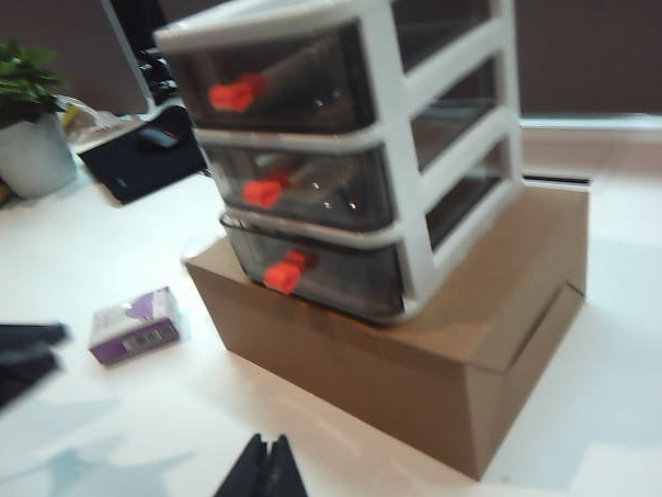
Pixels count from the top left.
Q1. Follow the gripper's pointing line: does it get within 2 in of the cardboard box seen at [444, 381]? Return a boolean.
A1. False

Q2. hmm, the drawer seen at [356, 282]... left of my hand or right? Answer in a sentence.
A2. It's right for the drawer seen at [356, 282].

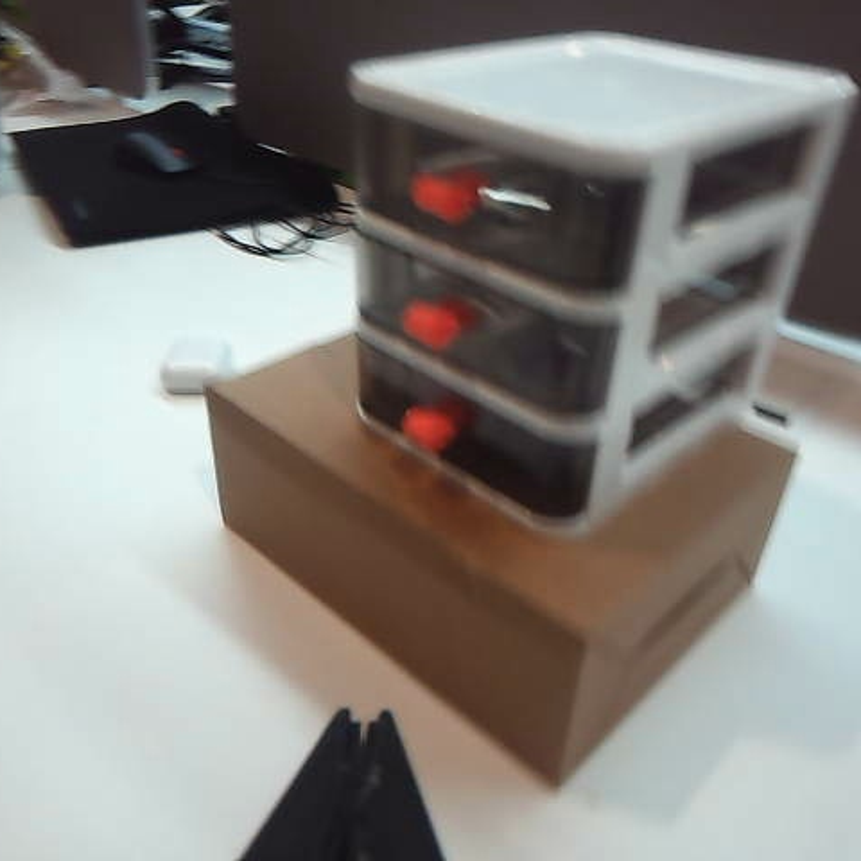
Q3. hmm, the drawer seen at [549, 359]... left of my hand or right? Answer in a sentence.
A3. It's right for the drawer seen at [549, 359].

